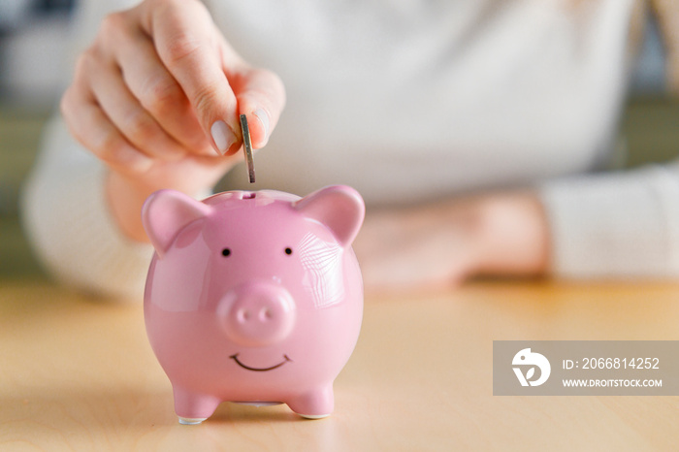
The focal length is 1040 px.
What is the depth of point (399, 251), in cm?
58.8
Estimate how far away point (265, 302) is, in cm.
37.0
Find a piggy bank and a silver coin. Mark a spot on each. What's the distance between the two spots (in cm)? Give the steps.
Piggy bank: pixel (252, 297), depth ≈ 37.0 cm
Silver coin: pixel (247, 147), depth ≈ 39.6 cm
Gap in the image plane ≈ 5.5 cm
Depth gap = 39.6 - 37.0 = 2.6 cm
Total distance = √(gap in the image plane² + depth gap²) = √(5.5² + 2.6²) = 6.1 cm
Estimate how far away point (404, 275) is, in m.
0.58
